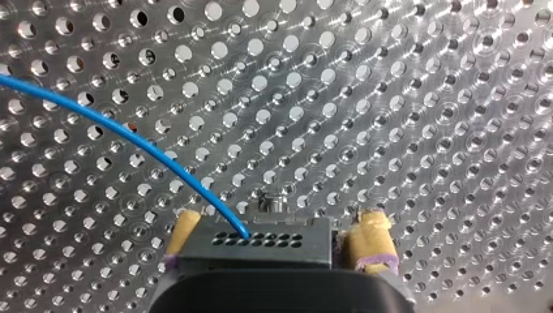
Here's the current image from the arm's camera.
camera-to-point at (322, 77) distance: 24 cm
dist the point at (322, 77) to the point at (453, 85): 8 cm
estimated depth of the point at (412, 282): 31 cm
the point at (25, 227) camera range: 28 cm
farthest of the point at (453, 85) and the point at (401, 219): the point at (401, 219)
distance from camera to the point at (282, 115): 25 cm
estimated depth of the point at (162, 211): 28 cm
